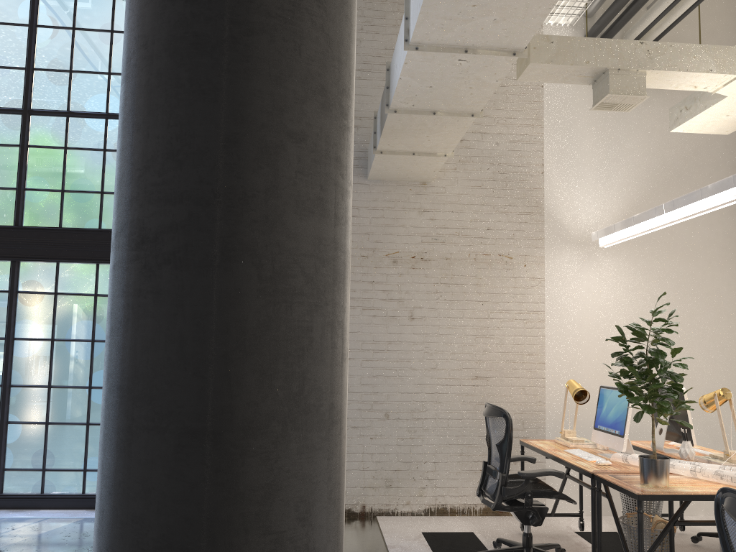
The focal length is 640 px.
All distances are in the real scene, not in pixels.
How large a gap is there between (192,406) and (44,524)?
489 cm

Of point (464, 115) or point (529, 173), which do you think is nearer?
point (464, 115)

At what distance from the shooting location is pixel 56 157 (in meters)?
5.96

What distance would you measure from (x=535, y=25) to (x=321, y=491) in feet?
8.39

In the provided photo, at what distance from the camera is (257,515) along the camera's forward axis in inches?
46.1

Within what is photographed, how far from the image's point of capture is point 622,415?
4.29m

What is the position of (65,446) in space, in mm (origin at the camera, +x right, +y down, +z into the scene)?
(-2715, 1445, 5726)

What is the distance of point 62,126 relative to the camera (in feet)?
19.7

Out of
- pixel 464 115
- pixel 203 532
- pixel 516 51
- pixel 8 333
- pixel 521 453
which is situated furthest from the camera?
pixel 8 333

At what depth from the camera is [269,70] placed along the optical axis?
1249mm

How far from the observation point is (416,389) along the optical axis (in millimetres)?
5713

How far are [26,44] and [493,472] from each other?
566 cm

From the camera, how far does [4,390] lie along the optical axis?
5.70 m

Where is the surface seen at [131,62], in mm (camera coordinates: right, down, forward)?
(-487, -461, 1314)

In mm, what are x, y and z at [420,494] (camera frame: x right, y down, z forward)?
(466, 1846, 5628)

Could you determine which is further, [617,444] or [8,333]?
[8,333]

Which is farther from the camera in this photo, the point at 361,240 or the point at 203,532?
the point at 361,240

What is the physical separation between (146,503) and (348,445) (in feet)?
15.0

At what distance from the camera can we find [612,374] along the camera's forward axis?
11.8 feet

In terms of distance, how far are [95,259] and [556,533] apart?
466 centimetres

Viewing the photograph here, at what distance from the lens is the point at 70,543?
15.3ft

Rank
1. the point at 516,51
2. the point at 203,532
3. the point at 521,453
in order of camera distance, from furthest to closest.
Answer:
the point at 521,453 → the point at 516,51 → the point at 203,532

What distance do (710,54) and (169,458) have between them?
3.85 metres
